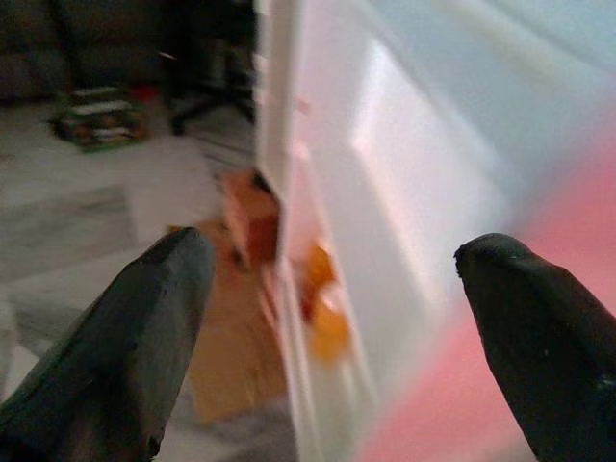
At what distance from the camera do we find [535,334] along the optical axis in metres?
0.069

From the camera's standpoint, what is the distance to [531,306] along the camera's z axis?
7.0 cm

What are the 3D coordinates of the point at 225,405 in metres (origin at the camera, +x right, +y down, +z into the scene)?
(-0.177, 0.387, 0.849)

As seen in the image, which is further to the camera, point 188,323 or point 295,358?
point 295,358

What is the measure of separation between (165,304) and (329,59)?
0.372m

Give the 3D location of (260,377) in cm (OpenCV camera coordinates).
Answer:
(-10.6, 34.0, 88.6)

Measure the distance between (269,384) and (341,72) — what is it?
2.346 feet

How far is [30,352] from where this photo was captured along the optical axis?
0.889 metres

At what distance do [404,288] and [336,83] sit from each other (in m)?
0.226

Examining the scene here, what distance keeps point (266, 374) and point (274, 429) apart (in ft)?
0.378

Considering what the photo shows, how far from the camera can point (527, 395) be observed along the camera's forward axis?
0.237ft

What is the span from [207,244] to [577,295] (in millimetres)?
80

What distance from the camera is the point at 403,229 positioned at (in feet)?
1.118

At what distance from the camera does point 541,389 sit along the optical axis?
2.69 inches

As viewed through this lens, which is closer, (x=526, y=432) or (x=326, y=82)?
(x=526, y=432)

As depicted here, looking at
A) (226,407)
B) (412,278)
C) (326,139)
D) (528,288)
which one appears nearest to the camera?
(528,288)

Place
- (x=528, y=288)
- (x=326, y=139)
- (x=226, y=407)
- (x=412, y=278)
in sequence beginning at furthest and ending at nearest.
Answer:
(x=226, y=407), (x=326, y=139), (x=412, y=278), (x=528, y=288)

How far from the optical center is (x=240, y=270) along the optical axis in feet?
3.493

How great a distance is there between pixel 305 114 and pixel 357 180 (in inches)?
3.75

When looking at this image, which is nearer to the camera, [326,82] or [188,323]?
[188,323]

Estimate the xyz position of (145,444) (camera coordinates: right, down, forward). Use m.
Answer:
(-0.027, 0.037, 0.066)

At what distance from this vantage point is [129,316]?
62 mm

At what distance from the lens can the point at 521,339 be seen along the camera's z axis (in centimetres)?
7.4
